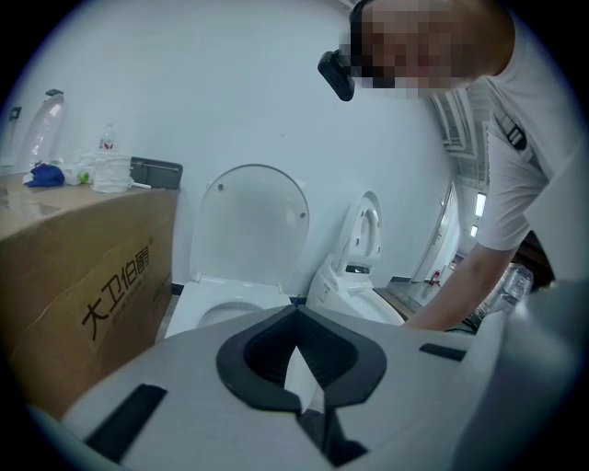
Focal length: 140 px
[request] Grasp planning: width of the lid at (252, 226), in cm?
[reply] 35.7
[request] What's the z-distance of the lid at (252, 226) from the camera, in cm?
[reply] 42.4
